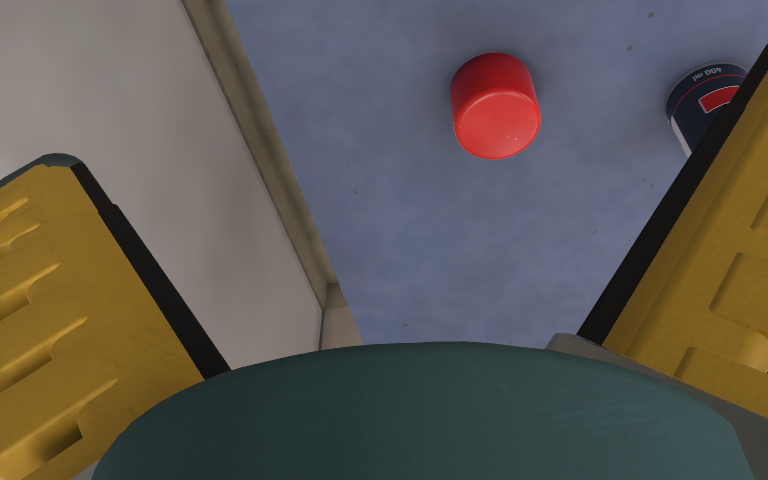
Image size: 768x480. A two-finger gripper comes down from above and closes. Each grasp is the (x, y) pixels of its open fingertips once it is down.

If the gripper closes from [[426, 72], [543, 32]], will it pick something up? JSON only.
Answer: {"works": false, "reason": "slips"}

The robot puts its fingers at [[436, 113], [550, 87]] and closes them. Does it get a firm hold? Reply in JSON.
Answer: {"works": true}

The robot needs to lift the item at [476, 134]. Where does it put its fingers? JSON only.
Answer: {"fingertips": [[438, 115], [549, 90]]}

